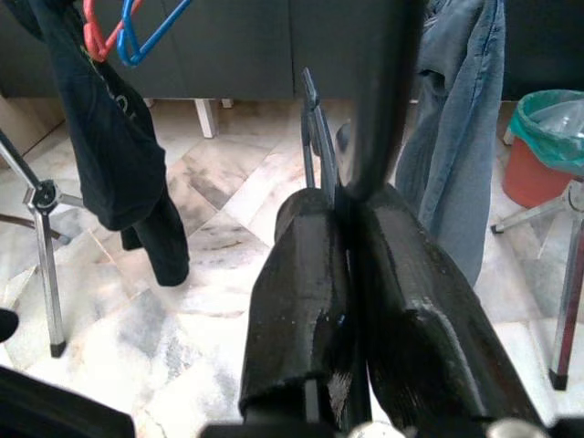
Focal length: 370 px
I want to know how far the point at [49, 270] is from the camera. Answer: about 80.3 cm
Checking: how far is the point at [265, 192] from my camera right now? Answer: about 110.6 cm
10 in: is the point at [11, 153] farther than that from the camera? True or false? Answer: true
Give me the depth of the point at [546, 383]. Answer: about 67.9 cm
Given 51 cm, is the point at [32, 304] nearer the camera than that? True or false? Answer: false
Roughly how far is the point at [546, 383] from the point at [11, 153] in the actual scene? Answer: about 113.7 cm
